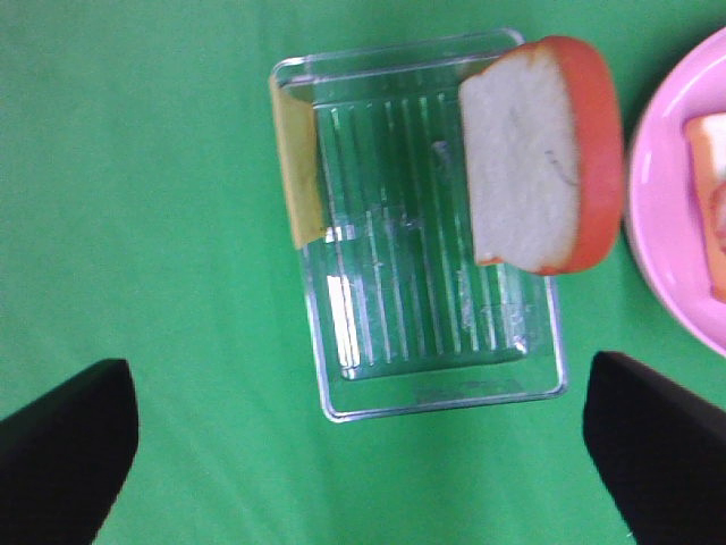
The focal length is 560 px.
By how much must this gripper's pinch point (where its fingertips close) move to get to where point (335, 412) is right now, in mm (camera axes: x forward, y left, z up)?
(188, 14, -59)

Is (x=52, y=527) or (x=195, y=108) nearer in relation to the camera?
(x=52, y=527)

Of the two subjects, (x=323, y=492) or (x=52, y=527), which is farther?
(x=323, y=492)

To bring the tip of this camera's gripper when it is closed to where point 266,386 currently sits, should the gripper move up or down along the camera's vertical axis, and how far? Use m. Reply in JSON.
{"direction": "down", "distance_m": 0.056}

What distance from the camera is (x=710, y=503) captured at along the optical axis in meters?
0.083

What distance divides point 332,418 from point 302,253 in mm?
97

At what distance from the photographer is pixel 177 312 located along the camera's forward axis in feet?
1.152

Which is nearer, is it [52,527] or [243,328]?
[52,527]

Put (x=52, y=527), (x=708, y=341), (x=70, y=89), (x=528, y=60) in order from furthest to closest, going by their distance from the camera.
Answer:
(x=70, y=89)
(x=708, y=341)
(x=528, y=60)
(x=52, y=527)

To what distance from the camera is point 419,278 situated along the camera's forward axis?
0.348 meters

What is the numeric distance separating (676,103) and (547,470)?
0.776ft

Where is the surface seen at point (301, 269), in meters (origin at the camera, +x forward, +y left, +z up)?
(0.349, 0.037, -0.014)

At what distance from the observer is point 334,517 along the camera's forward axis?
14.13 inches

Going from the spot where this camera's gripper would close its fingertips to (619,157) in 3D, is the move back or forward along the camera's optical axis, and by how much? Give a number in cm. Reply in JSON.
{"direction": "forward", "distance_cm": 8.8}

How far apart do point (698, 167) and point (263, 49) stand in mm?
267

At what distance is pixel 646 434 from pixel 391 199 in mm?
255

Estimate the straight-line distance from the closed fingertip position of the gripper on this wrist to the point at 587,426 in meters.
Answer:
0.049

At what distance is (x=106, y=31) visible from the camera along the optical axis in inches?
13.43

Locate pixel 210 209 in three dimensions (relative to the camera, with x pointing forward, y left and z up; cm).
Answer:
(34.7, 9.3, 2.4)

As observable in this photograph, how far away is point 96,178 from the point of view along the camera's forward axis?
34.6 cm

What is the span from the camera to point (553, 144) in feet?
0.745

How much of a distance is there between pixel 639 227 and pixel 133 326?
30.5 centimetres

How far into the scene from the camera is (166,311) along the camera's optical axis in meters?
0.351

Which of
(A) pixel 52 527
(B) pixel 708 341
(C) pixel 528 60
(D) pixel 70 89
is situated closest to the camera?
(A) pixel 52 527

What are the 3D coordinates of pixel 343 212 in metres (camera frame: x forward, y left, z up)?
(0.346, 0.011, 0.021)

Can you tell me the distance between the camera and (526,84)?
244mm

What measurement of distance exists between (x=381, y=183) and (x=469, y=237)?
64 millimetres
